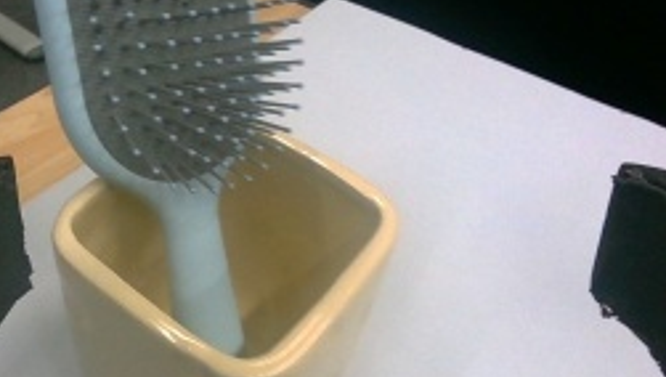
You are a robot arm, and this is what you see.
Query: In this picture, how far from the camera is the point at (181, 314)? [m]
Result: 0.197 meters
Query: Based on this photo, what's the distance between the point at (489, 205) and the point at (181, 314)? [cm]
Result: 22.3 centimeters
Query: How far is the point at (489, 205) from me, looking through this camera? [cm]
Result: 36.3 centimeters
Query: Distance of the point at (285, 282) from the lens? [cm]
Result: 24.6 centimeters
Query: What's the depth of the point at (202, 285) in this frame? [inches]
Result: 7.6 inches
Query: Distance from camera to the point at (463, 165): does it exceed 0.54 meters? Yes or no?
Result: no
